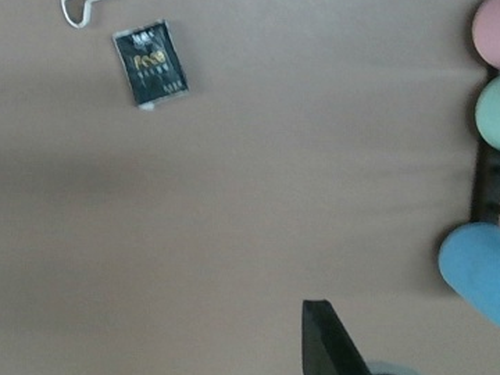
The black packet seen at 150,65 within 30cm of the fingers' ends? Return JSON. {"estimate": false}
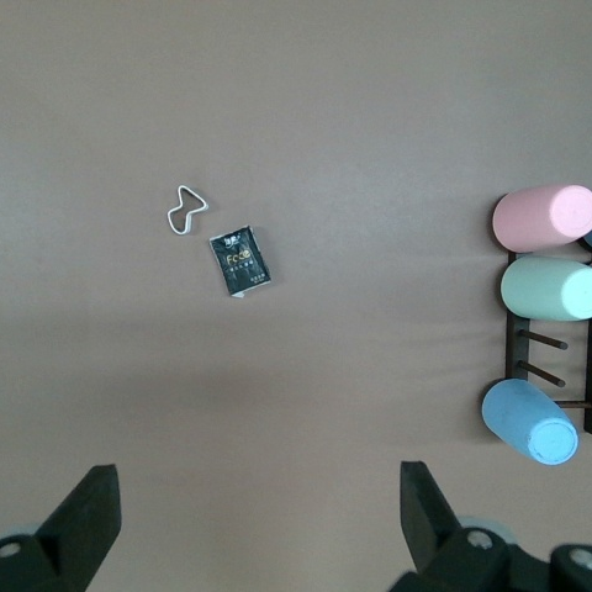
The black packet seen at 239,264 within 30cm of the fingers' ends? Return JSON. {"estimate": false}
